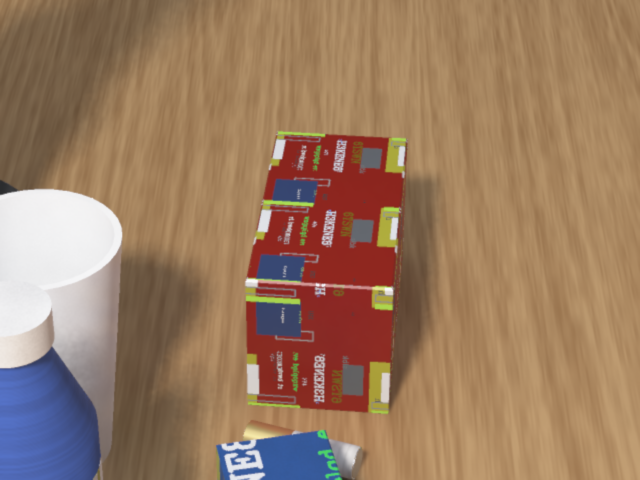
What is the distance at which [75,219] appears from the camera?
748 millimetres

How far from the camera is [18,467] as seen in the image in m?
0.60

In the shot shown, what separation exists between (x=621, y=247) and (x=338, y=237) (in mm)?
184

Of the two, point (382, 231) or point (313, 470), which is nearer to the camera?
point (313, 470)

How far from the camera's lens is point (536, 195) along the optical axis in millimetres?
944

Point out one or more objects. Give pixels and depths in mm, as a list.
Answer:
- box (327, 273): 769 mm

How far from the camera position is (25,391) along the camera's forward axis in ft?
1.94

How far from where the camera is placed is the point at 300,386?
79.6 cm

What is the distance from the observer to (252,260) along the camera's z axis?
776mm

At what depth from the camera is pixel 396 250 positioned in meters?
0.78

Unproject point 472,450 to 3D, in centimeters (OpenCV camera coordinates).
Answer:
(6.6, 9.1, 78.2)

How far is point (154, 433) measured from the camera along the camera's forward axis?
0.79m

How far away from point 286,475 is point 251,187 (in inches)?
10.45

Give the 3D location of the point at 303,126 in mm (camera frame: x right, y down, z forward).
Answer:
(-9, -63, 998)

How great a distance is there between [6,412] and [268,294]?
0.20m

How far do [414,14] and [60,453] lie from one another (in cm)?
56.4

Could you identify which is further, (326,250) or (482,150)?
(482,150)

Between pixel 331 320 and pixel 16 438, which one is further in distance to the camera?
pixel 331 320
